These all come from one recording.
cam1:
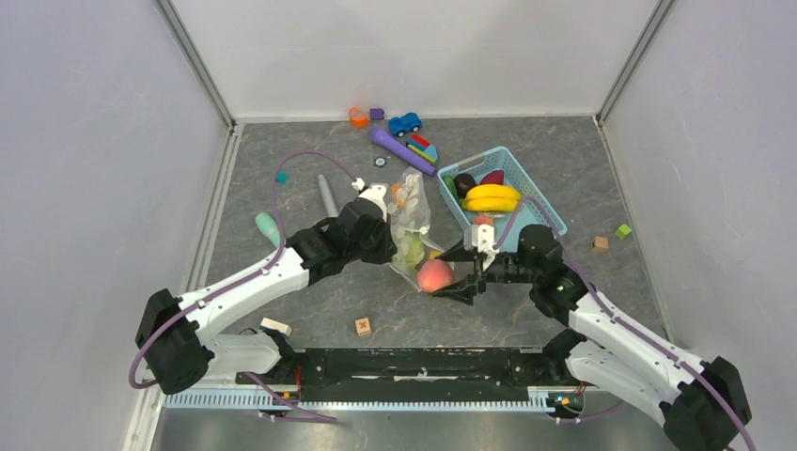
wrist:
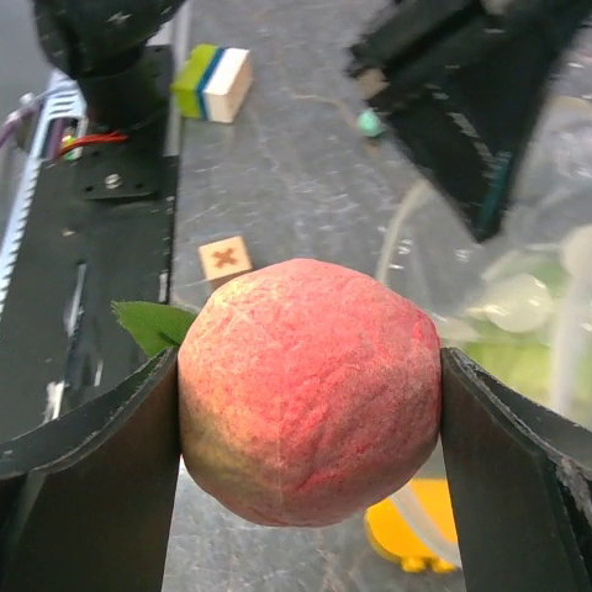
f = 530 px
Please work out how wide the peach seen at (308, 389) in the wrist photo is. 2.5 inches
